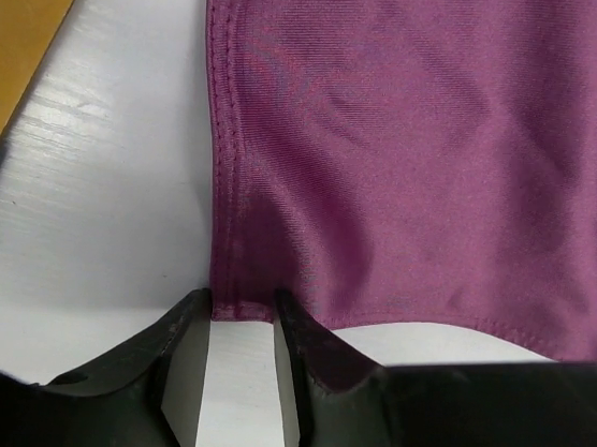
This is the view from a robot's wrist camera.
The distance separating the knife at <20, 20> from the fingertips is 101mm.
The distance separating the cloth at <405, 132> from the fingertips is 77mm.
